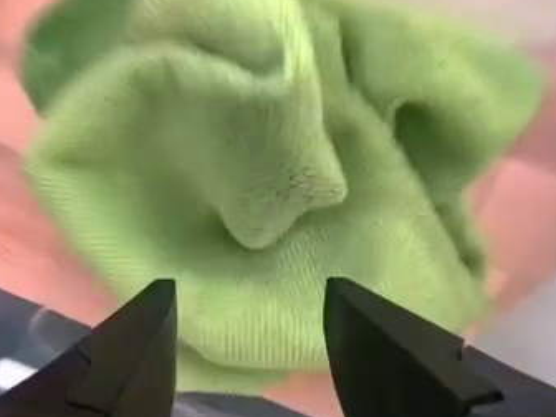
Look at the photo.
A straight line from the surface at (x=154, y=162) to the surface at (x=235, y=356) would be 63 millimetres long.
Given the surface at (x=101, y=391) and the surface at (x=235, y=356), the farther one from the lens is the surface at (x=235, y=356).
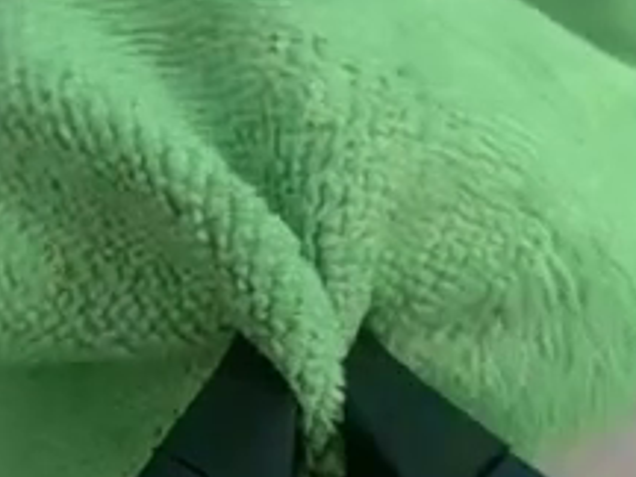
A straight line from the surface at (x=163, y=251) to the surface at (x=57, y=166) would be 15 millimetres long.
